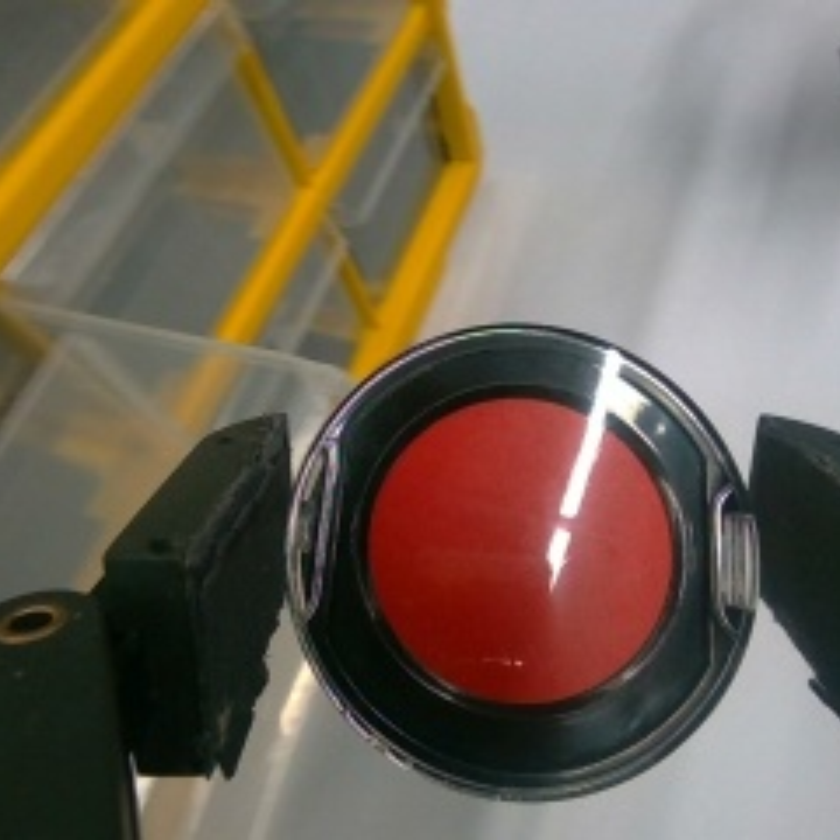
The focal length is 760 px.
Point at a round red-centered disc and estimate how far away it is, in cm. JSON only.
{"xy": [519, 533], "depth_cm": 8.2}
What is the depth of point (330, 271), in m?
0.32
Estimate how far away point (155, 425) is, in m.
0.20
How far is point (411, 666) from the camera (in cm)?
8.0
